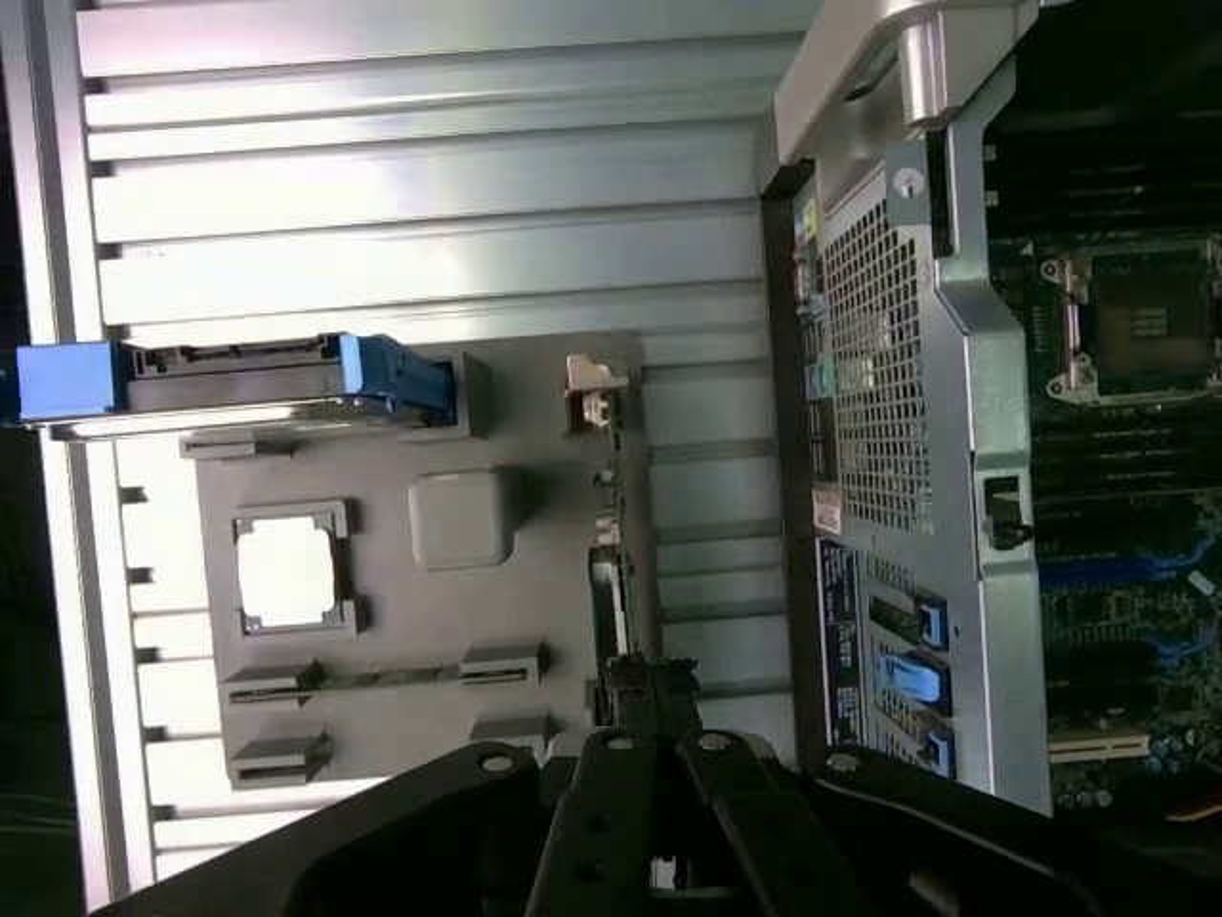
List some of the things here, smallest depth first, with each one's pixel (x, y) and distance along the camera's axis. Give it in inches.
silver computer case: [873, 153], 11.8 in
green computer motherboard: [1125, 348], 13.8 in
gray plastic board: [417, 618], 14.3 in

